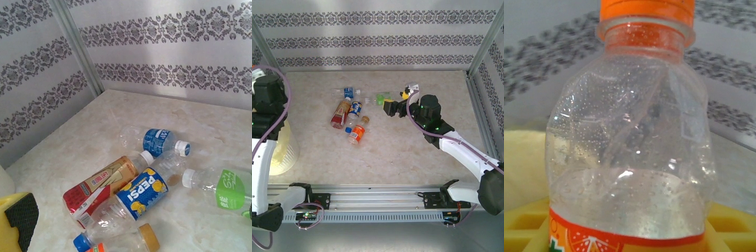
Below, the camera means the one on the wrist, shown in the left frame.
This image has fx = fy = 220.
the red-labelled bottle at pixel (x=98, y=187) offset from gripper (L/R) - left: 79 millimeters
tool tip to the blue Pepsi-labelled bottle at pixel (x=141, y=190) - 285 millimeters
